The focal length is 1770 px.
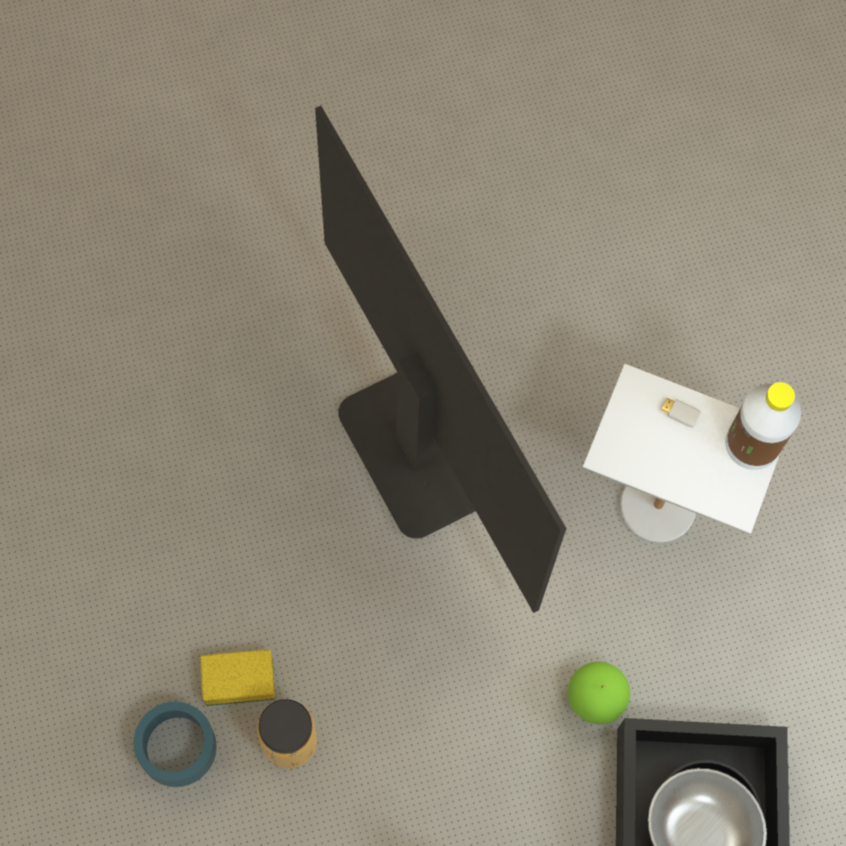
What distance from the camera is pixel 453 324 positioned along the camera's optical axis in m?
2.427

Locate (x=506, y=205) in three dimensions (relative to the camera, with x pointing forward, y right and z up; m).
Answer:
(2.492, 0.117, 0.307)

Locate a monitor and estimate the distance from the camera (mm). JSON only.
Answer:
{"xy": [428, 395], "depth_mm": 2093}

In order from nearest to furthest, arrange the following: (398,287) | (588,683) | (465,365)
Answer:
(465,365), (398,287), (588,683)

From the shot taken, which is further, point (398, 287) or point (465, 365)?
point (398, 287)

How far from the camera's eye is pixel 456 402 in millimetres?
2036

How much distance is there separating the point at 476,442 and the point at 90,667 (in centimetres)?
60.4

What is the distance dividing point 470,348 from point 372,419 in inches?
6.72

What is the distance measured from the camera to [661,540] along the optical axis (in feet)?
7.608

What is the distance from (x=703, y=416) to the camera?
2.133 m

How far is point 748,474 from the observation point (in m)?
2.109

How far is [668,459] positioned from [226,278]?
69.8 cm

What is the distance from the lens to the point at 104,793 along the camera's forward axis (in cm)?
219.8

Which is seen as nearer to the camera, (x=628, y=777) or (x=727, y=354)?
(x=628, y=777)

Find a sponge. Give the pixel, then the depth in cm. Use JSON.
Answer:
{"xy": [237, 677], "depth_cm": 221.4}

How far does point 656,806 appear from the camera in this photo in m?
2.156

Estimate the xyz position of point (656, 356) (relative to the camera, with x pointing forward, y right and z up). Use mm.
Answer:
(2417, 318, 91)

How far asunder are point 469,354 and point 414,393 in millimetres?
322

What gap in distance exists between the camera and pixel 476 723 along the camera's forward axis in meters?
2.238
